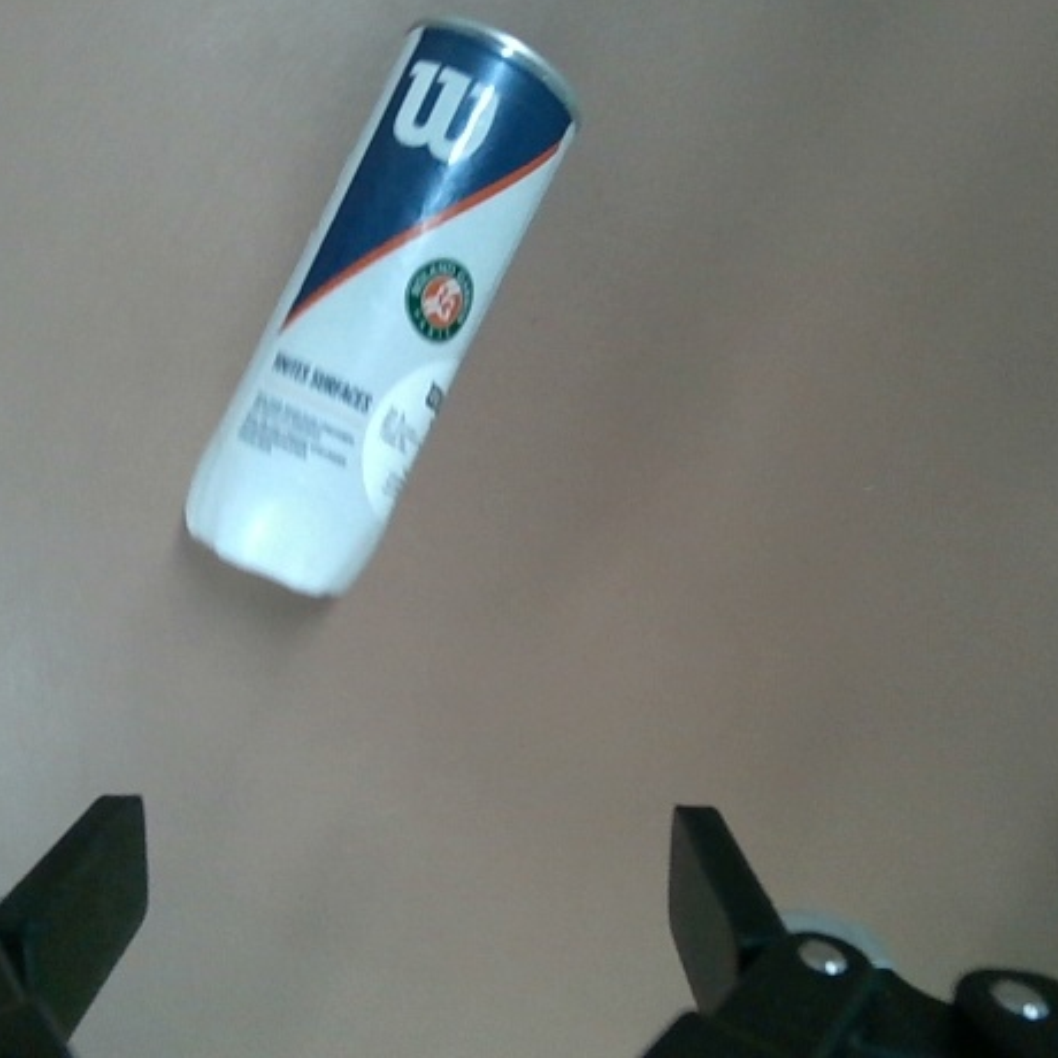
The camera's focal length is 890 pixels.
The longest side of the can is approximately 21.2 cm.
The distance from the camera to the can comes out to 31.6 cm.
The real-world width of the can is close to 6.9 cm.
